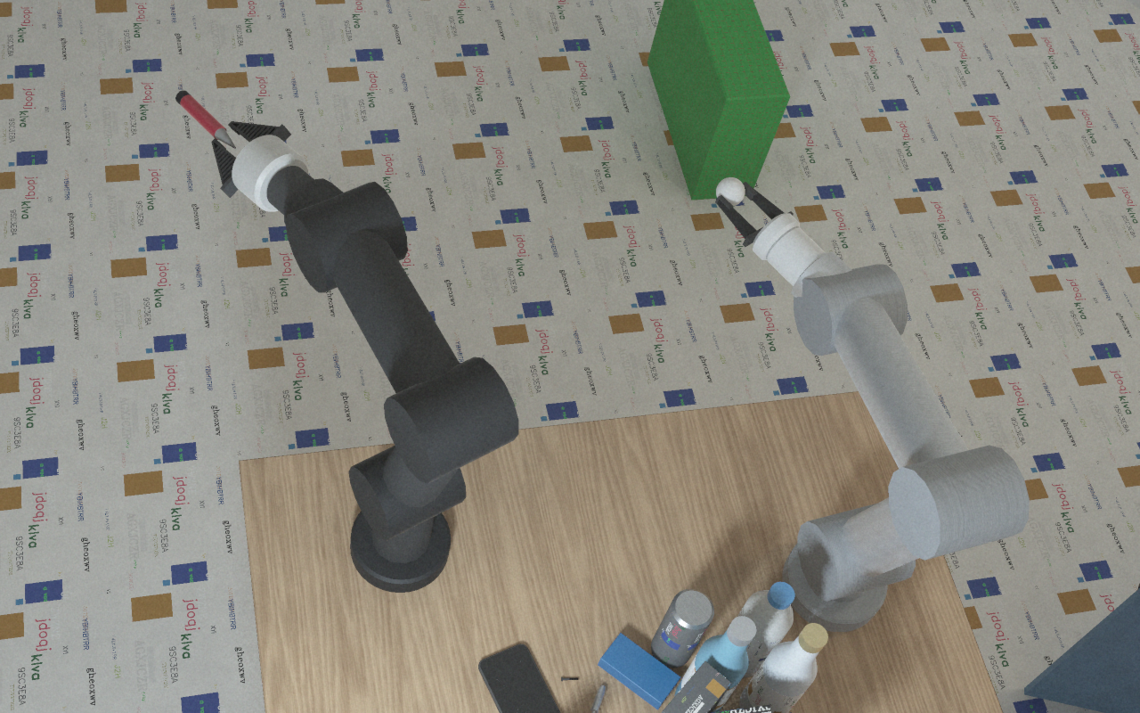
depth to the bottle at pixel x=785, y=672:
1.70 m
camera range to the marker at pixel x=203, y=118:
1.79 m
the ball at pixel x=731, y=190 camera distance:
1.98 m
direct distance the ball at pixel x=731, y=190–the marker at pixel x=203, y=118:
0.70 m
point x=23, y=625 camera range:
2.68 m
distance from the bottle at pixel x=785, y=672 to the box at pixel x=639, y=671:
0.20 m
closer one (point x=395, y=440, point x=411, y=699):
Point x=395, y=440
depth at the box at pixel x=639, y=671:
1.81 m
